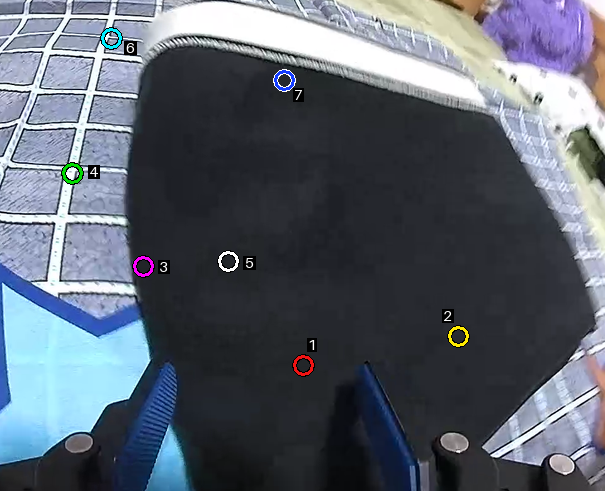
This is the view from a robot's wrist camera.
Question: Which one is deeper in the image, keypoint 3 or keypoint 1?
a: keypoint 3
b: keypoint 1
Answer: a

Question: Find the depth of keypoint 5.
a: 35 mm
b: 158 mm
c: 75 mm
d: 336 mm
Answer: b

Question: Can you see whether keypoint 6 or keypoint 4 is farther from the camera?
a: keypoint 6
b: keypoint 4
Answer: a

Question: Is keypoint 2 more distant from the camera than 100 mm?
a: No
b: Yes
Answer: b

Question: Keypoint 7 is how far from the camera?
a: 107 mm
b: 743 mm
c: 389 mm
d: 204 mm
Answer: d

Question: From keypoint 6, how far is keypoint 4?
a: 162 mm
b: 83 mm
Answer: a

